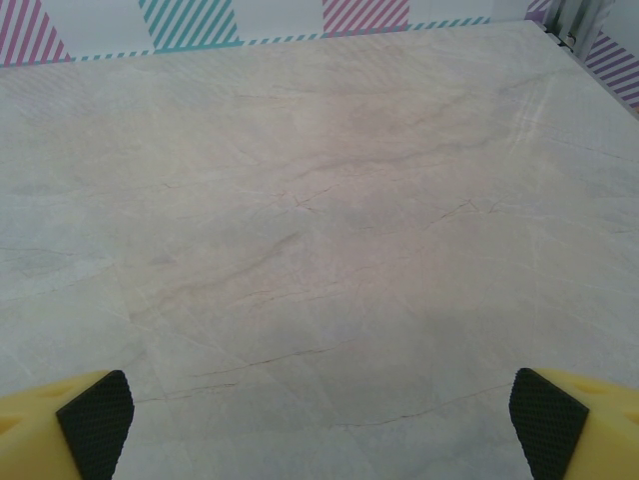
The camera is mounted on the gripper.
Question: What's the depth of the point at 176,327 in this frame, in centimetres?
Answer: 18.6 cm.

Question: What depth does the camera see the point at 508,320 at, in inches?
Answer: 7.1 in.

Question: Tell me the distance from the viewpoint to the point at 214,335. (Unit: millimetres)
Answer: 182 mm.

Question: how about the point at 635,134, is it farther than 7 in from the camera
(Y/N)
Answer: Y.

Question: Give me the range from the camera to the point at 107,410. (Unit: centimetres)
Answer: 8.4 cm.

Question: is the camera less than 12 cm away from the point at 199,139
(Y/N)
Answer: N.

